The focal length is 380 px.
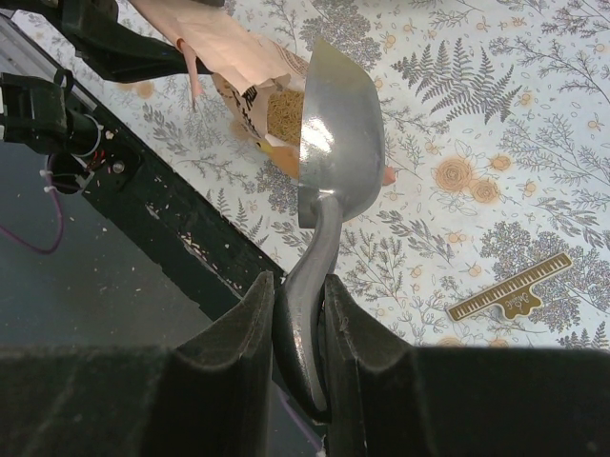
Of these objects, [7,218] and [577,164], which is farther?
[7,218]

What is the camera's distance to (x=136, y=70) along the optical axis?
11.70 inches

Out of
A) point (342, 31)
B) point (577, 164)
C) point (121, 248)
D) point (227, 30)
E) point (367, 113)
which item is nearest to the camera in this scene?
point (367, 113)

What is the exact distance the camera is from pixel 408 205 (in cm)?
47.5

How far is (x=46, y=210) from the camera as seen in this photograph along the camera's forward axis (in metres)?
0.605

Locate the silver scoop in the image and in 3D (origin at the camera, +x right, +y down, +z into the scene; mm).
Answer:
(338, 133), at (15, -44, 165)

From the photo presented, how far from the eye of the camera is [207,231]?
0.540 meters

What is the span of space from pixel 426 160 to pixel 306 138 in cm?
34.9

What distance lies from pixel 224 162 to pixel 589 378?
53.3 centimetres

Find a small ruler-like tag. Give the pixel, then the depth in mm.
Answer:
(510, 287), 436 mm

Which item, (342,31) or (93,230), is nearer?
(342,31)

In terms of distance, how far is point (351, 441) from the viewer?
6.3 cm

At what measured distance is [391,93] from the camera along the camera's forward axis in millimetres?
484

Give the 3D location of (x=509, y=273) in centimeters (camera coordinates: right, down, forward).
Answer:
(24.5, 4.9, 44.6)

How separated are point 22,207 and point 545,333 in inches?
31.15

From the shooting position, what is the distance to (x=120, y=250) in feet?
1.869

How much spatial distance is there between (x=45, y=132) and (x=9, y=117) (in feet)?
0.126

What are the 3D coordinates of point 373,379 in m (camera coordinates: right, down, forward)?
(0.008, 0.017, 0.044)

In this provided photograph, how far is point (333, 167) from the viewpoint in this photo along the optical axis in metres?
0.165
